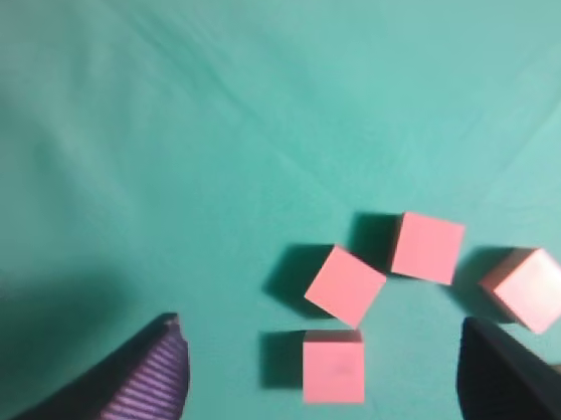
How far apart, point to point, are the block at (345, 287) and the pink cube at (334, 353)? Answer in millimeters. Answer in JSON.
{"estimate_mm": 32}

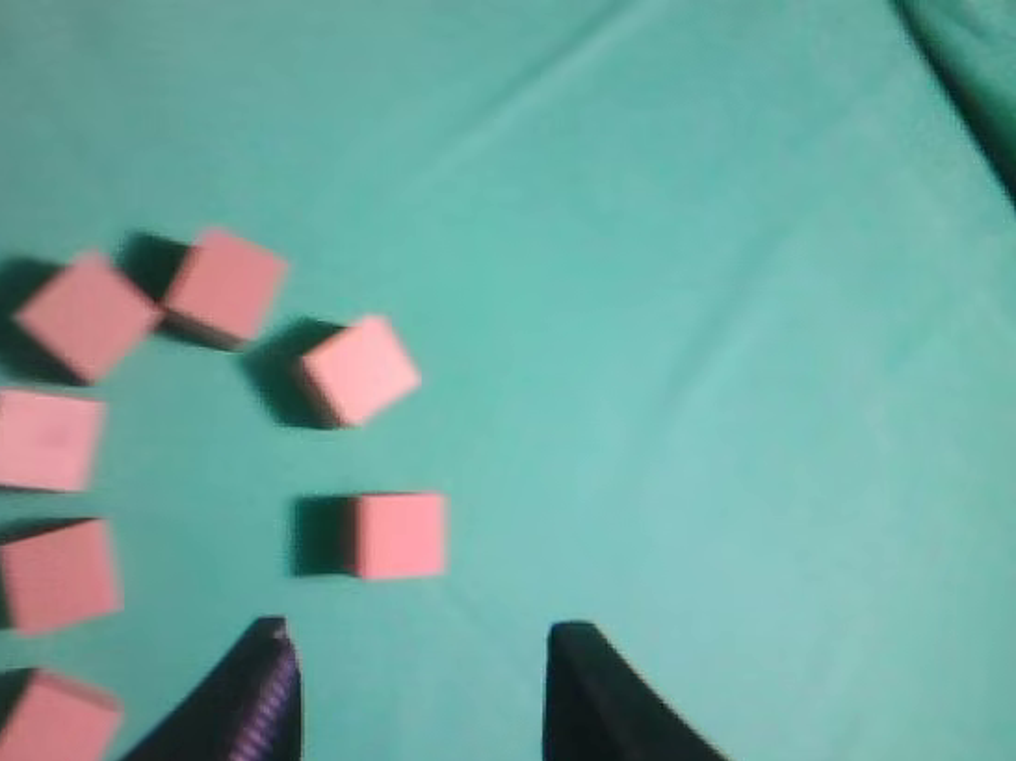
How far apart, point to point, are the block at (90, 316) and the square-set pink cube at (39, 437)? Answer in millimeters. Answer in JSON.
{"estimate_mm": 41}

